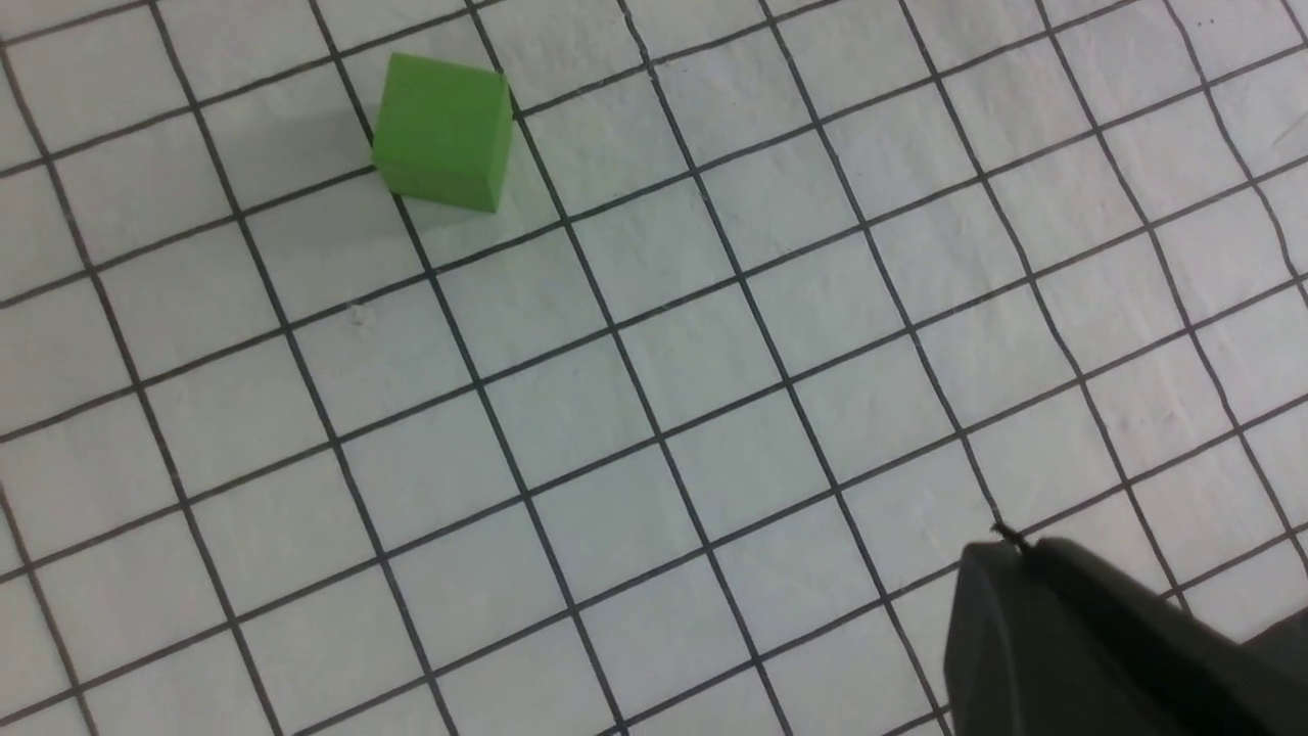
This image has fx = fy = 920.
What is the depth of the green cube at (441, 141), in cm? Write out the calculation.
Actual size ≈ 4.5 cm
Endpoints: (430, 202), (456, 63)
Size in pixels = √((456 - 430)² + (202 - 63)²) = 141 px
Depth = focal length · actual size / size in pixels = 920 · 4.5 / 141 = 29.4 cm
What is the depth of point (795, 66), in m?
0.334
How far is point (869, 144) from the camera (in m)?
0.334
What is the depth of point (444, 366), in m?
0.304
